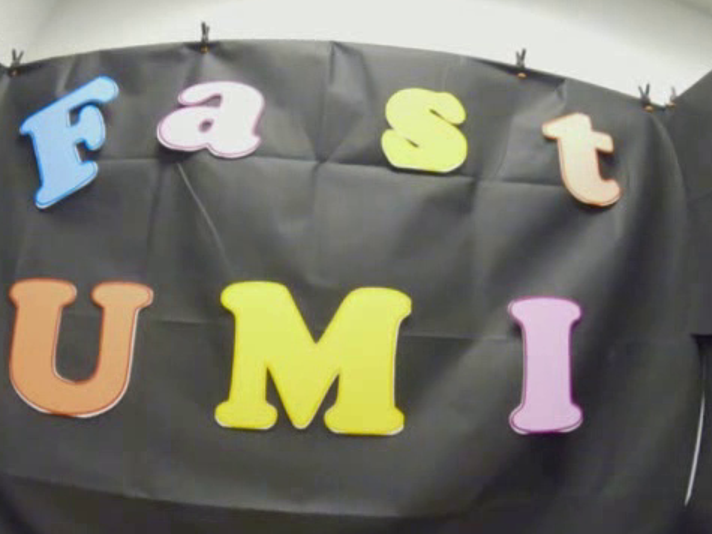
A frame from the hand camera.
[request] What distance is the spot at pixel x=468, y=257 from the camera at?
[reply] 94.5 cm
[request] What depth does the camera see the spot at pixel x=141, y=414 at?
[reply] 80.4 cm
[request] Any idea how far the spot at pixel x=302, y=104 is from the spot at pixel x=468, y=257?
[reply] 53.0 cm
[request] Quick one: depth of the spot at pixel x=95, y=366?
[reply] 83.0 cm
[request] Identify whichever of the spot at pixel x=131, y=390 and the spot at pixel x=302, y=104 lies farther from the camera.
[reply] the spot at pixel x=302, y=104
[request] Quick one: depth of the spot at pixel x=666, y=515?
[reply] 77.9 cm
